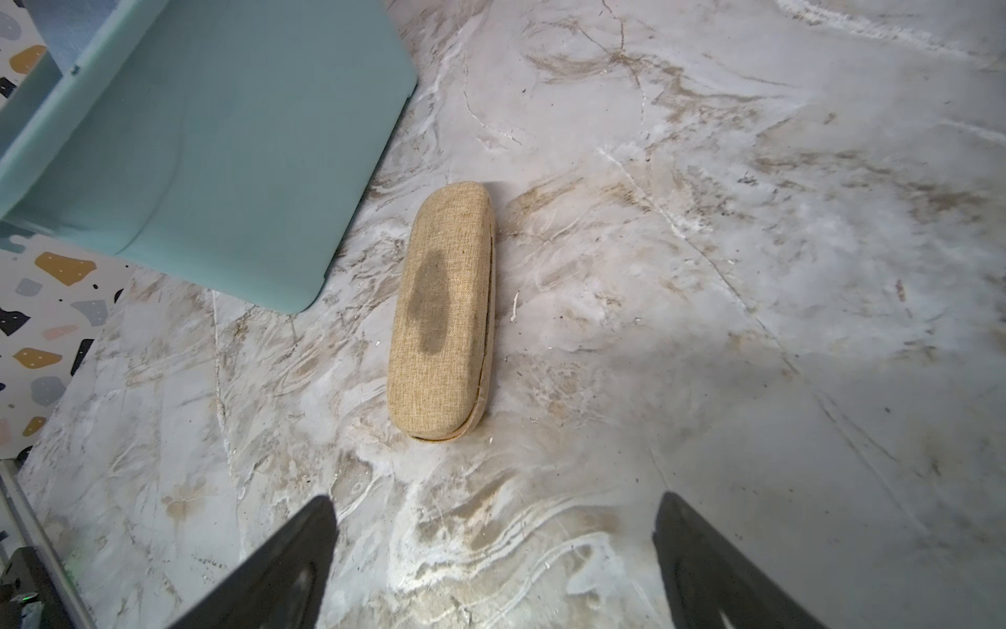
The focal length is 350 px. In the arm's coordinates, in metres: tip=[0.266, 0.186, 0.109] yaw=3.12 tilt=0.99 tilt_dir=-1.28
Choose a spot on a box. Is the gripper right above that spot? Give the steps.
Box: at (217, 137)
Going straight down, the gripper lands at: (578, 506)
Gap right in the picture ≈ -0.180 m
Gap up in the picture ≈ 0.191 m
Picture right, in the arm's axes = (cos(yaw), sin(yaw)) = (cos(3.12), sin(3.12)) = (-1.000, 0.022)
Picture up, in the arm's axes = (-sin(yaw), cos(yaw)) = (-0.022, -1.000)
Move = gap right × picture right + gap up × picture up = -0.180 × (-1.000, 0.022) + 0.191 × (-0.022, -1.000) = (0.176, -0.195) m
Goal = tip + move = (0.266, 0.186) + (0.176, -0.195) = (0.442, -0.009) m
Distance to move = √(0.176² + (-0.195)²) = 0.263 m
Lined up (within 0.02 m)? 0.263 ≥ 0.02, so no
